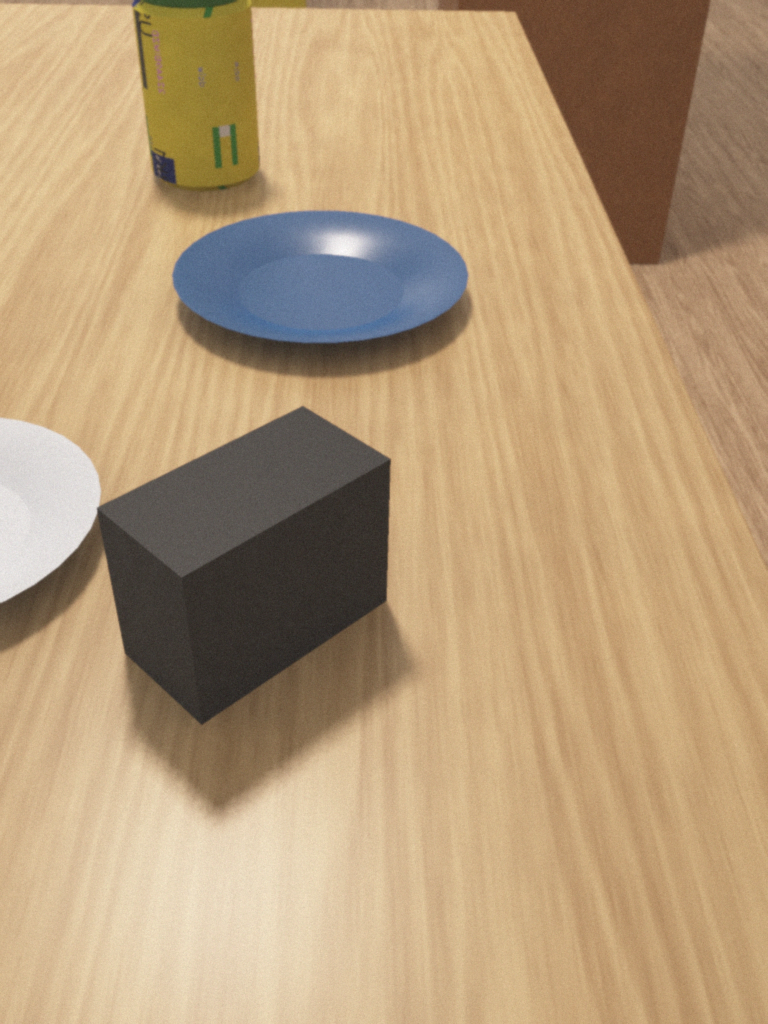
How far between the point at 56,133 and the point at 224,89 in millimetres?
216

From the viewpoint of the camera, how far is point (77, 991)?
31.9cm

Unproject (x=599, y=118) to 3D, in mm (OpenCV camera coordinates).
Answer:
(410, -748, 1998)

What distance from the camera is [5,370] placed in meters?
0.597

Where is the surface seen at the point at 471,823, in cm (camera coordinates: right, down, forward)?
(3.1, 10.9, 36.8)

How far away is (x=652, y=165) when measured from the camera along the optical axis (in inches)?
80.98

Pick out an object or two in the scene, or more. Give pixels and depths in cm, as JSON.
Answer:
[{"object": "block", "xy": [248, 558], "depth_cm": 37.4}]

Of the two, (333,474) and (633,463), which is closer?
(333,474)

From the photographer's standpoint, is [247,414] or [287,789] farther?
[247,414]

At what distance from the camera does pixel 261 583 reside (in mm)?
386

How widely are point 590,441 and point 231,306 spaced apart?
0.239m

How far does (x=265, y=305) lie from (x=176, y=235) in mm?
132

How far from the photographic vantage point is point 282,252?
0.711 m

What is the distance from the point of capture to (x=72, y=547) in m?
0.452

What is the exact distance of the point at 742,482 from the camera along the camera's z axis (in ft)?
5.266

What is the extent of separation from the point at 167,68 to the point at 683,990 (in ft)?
2.208

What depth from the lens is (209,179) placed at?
2.608ft

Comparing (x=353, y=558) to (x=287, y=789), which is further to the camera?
(x=353, y=558)
